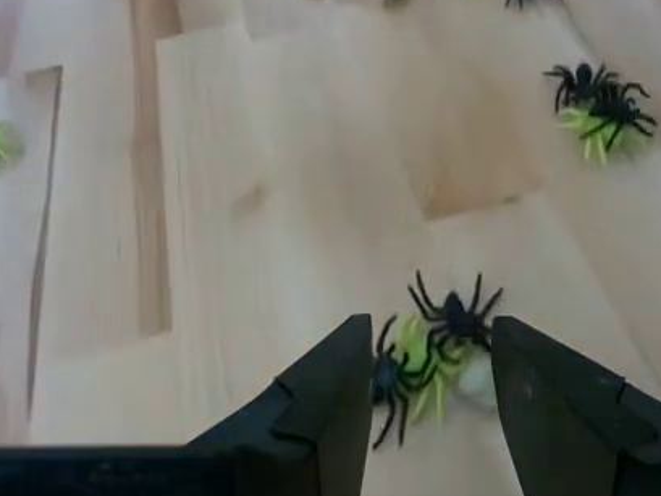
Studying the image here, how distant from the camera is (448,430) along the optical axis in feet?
0.452

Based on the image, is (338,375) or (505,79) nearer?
(338,375)

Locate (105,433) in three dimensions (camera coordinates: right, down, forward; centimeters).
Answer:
(-6.3, 5.3, 15.5)

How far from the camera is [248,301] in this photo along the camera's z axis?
6.72 inches

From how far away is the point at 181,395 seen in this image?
0.516ft

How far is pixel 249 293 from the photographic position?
17.2cm

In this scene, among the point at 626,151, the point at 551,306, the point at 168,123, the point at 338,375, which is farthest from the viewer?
the point at 168,123

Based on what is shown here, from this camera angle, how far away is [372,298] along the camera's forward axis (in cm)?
16.3

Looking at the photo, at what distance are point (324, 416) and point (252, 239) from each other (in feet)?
0.403

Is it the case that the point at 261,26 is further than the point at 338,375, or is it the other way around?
the point at 261,26

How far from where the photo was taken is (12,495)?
0.038 m

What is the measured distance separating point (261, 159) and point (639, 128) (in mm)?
138

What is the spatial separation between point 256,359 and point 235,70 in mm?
136

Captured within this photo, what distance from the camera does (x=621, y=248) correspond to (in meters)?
0.157

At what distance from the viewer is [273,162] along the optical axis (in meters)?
0.201

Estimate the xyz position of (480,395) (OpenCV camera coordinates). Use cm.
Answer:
(4.2, 4.0, 14.1)

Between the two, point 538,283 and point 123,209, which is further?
point 123,209

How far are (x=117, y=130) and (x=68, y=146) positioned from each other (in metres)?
0.020

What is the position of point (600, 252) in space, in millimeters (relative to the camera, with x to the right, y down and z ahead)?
(85, 2, 157)

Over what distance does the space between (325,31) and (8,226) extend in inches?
5.97

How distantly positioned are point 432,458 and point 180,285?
0.097 metres

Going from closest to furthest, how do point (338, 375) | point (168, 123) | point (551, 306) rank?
1. point (338, 375)
2. point (551, 306)
3. point (168, 123)

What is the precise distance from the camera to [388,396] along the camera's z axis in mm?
144
